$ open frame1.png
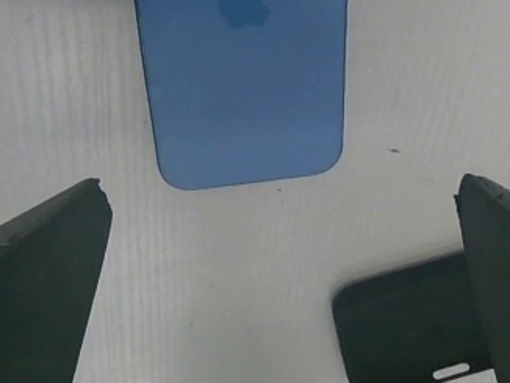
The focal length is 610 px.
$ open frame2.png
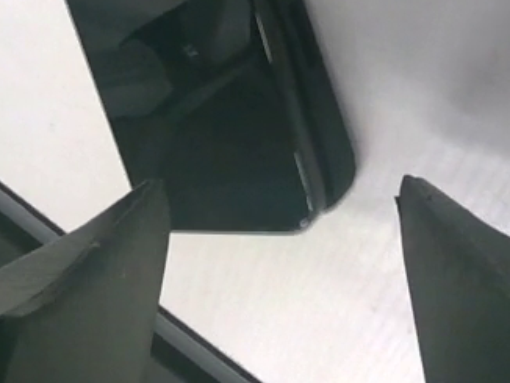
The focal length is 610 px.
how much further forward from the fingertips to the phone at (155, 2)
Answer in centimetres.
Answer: 5.8 centimeters in the pointing direction.
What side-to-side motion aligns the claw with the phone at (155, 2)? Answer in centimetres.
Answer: Probably 3.8 centimeters left.
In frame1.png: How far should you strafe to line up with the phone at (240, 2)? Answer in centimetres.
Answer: 1.5 centimeters left, approximately.
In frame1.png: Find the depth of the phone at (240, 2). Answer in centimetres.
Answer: About 20.3 centimeters from the camera.
